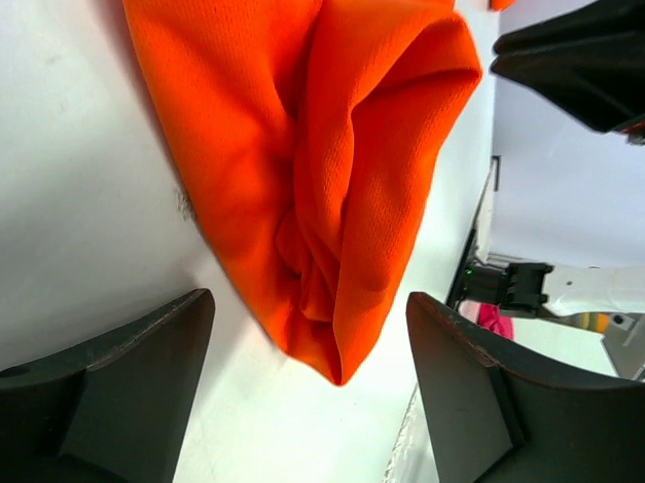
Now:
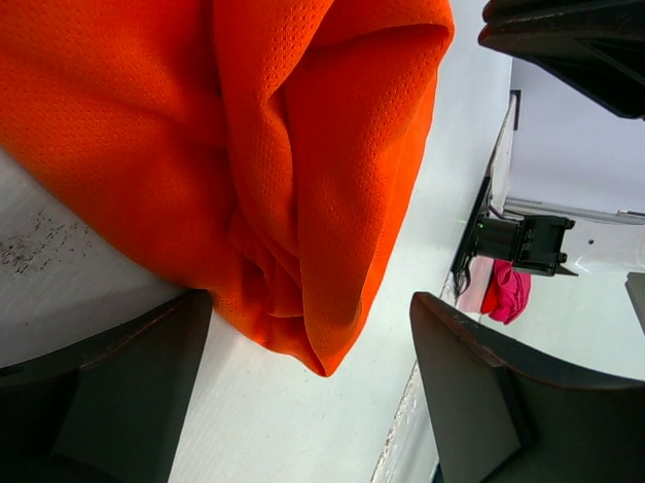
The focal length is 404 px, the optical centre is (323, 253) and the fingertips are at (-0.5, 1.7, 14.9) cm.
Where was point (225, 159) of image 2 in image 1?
[290, 170]
